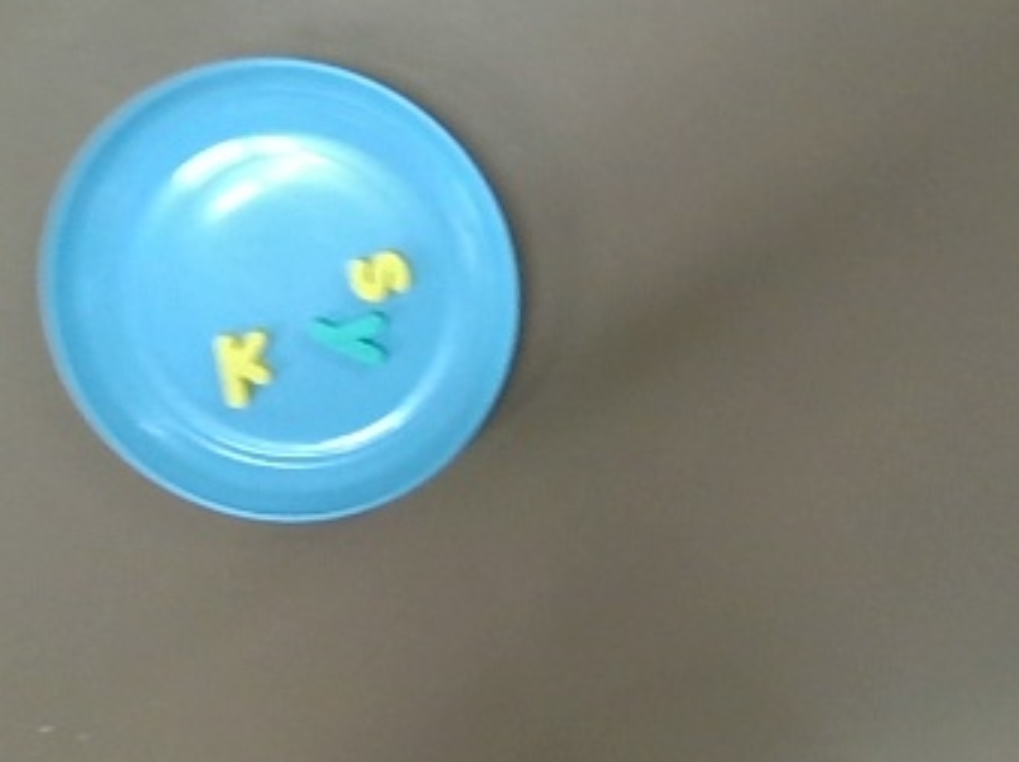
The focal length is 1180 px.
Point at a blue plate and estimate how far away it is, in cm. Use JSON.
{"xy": [279, 264], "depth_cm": 50.5}
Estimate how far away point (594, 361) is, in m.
0.522
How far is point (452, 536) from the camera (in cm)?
54.2
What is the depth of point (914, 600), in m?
0.553
